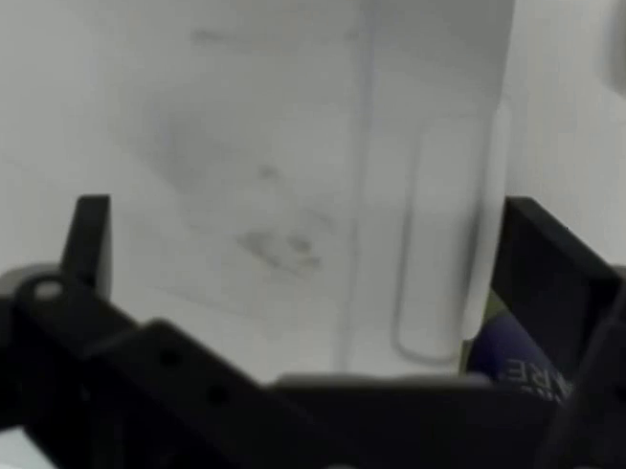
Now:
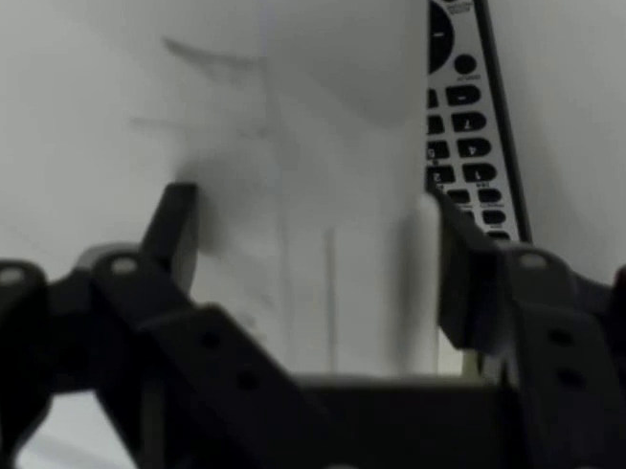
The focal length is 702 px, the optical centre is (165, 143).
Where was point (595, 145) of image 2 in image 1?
[531, 130]
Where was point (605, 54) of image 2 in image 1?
[545, 45]
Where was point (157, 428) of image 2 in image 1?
on the gripper
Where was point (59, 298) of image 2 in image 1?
on the gripper
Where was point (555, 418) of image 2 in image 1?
on the gripper
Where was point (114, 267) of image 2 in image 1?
on the gripper
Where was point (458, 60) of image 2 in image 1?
hidden
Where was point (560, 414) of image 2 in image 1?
on the gripper
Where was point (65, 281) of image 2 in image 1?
on the gripper
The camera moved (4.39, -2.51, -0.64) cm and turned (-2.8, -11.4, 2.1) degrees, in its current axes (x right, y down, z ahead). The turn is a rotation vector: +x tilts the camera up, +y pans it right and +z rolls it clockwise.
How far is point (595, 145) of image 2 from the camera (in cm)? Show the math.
In image 1: (531, 130)
Lens distortion: small
Corrected for the turn = (531, 130) rotated by (2.8, 11.4, -2.1) degrees = (732, 73)
Parallax in x = 732 - 595 = 137 px
Pixels from centre = 732 - 165 = 567 px
Depth = (focal length * move right - pixels from centre * move ahead) / parallax = (702 * 4.39 - 567 * (-0.64)) / 137 = (3081.78 - (-362.88)) / 137 = 3444.66 / 137 = 25.1 cm
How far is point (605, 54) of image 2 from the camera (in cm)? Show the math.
In image 1: (545, 45)
Lens distortion: small
Corrected for the turn = (545, 45) rotated by (2.8, 11.4, -2.1) degrees = (750, -26)
Parallax in x = 750 - 605 = 145 px
Pixels from centre = 750 - 165 = 585 px
Depth = (focal length * move right - pixels from centre * move ahead) / parallax = (702 * 4.39 - 585 * (-0.64)) / 145 = (3081.78 - (-374.4)) / 145 = 3456.18 / 145 = 23.8 cm
